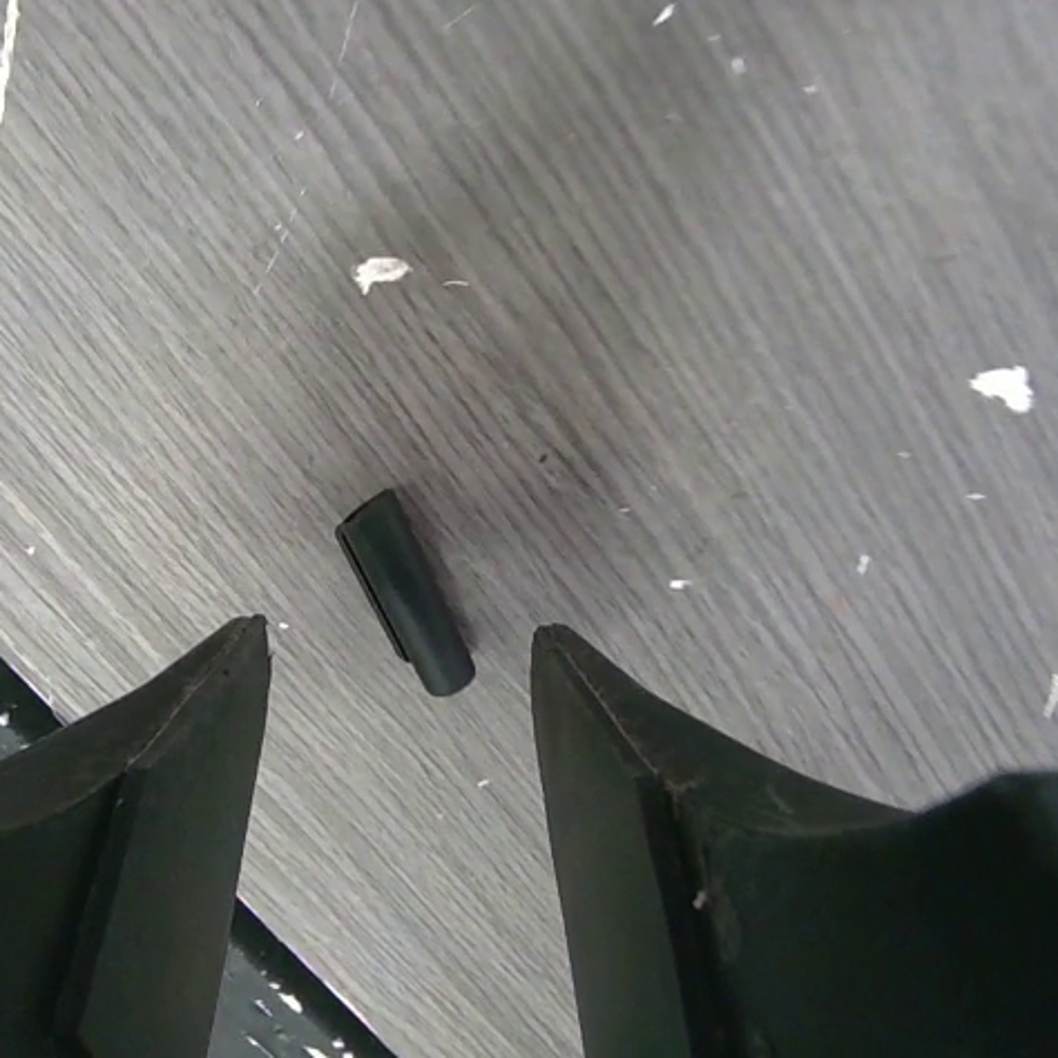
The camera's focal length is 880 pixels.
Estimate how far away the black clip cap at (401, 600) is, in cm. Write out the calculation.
True span ~ 1.3 cm
Opposite edges: (377, 613), (437, 583)
Span in pixels = sqrt((437 - 377)**2 + (613 - 583)**2) = 67 px
Depth = focal length * true span / span in pixels = 880 * 1.3 / 67 = 17.1 cm
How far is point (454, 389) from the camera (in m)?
0.154
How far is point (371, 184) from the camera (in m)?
0.142
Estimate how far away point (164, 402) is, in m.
0.161
